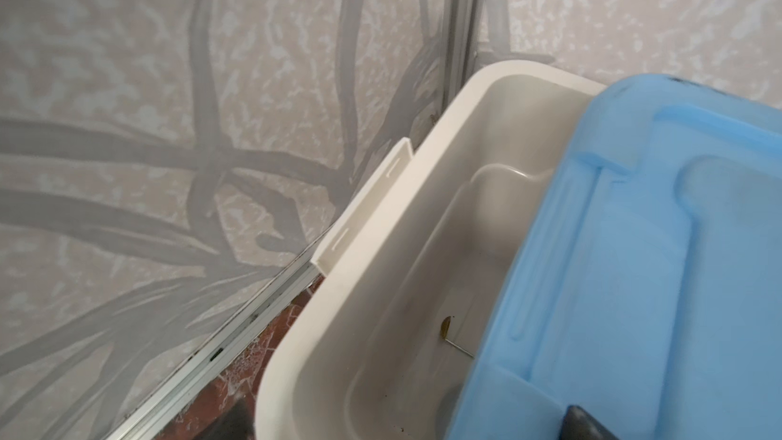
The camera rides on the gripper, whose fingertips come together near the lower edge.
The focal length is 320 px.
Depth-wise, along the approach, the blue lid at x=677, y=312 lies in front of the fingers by 2.8 centimeters.
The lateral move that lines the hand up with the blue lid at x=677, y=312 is 9.8 centimeters to the right.
